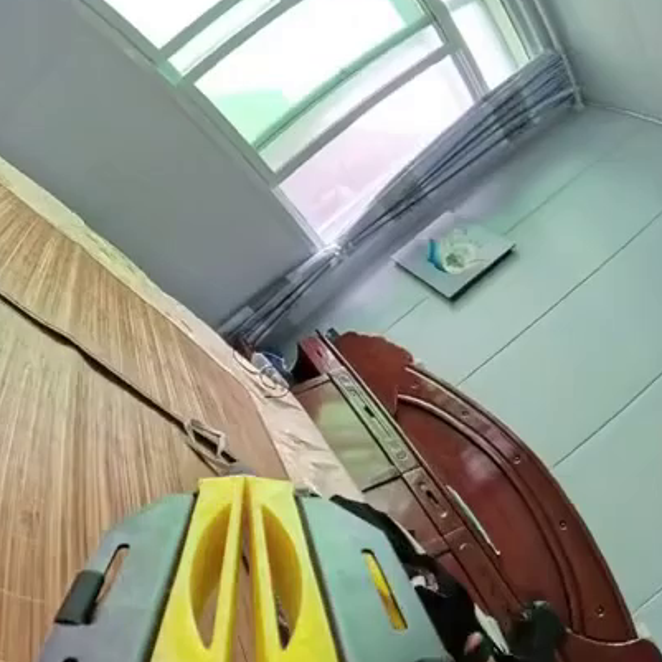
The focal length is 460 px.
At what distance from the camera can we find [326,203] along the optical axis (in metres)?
2.858

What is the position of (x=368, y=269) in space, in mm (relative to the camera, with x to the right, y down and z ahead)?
(237, -383, 2972)

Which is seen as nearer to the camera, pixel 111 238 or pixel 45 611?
pixel 45 611

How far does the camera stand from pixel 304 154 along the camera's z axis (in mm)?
2647

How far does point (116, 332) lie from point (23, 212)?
0.482 m

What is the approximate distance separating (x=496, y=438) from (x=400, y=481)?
0.439 metres

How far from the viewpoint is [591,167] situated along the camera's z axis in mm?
2591

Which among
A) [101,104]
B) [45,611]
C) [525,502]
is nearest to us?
[45,611]

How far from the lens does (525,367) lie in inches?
79.29

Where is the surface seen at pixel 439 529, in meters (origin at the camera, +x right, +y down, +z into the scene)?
(0.386, 0.632, 1.454)

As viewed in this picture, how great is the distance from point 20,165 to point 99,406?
6.115 feet

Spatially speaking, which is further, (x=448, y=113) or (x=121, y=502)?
(x=448, y=113)

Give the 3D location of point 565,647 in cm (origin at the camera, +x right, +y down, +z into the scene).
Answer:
(78.1, 87.9, 112.4)

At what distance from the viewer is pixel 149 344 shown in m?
1.141

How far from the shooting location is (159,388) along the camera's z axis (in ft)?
3.140

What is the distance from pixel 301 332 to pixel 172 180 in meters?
1.165

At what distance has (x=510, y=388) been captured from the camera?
198.4 cm

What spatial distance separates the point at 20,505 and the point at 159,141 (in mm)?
2196

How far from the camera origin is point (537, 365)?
1.985 meters

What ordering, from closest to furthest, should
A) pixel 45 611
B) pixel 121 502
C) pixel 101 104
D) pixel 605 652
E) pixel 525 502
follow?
pixel 45 611 < pixel 121 502 < pixel 605 652 < pixel 525 502 < pixel 101 104

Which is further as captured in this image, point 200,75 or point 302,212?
point 302,212

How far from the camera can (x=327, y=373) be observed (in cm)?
227.0

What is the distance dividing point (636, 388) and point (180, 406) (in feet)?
5.573
